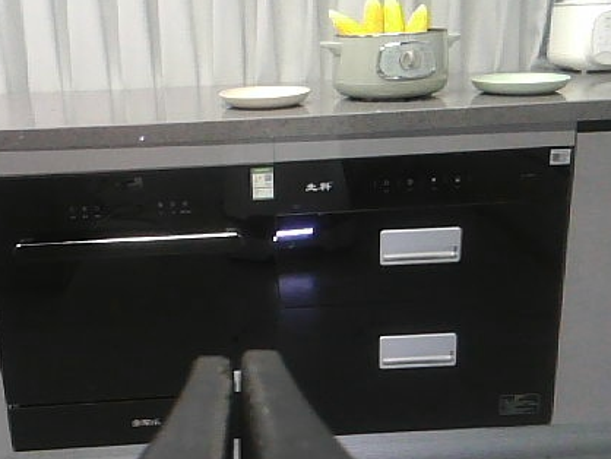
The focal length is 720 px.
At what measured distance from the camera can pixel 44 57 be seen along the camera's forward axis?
6.233ft

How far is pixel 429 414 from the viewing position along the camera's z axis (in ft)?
5.339

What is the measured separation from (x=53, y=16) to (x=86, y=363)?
970mm

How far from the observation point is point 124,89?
1919 millimetres

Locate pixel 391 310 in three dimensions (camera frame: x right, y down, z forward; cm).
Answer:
(17.7, 16.9, 153.9)

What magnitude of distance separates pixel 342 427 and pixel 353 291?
1.059ft

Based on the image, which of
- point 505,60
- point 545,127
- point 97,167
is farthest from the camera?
point 505,60

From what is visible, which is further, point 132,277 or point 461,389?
point 461,389

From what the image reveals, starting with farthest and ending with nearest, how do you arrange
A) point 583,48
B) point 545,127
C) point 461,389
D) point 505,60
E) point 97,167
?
point 505,60 → point 583,48 → point 461,389 → point 545,127 → point 97,167

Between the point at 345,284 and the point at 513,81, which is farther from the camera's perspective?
the point at 513,81

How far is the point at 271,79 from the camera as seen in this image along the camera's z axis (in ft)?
6.456

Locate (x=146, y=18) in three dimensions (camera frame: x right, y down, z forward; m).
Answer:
(-0.425, -0.568, 1.903)

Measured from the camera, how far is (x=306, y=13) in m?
1.927

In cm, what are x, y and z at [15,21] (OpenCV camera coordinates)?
(-78.3, -56.5, 188.8)

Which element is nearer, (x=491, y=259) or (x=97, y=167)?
(x=97, y=167)

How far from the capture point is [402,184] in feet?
4.784

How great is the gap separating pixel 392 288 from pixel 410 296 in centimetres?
4.1

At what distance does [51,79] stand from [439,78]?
1.050m

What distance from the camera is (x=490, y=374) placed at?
1.612 metres

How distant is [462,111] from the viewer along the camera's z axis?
141.6 cm

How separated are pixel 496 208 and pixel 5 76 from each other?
133.6cm

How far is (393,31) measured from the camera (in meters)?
1.627

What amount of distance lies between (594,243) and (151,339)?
36.37 inches
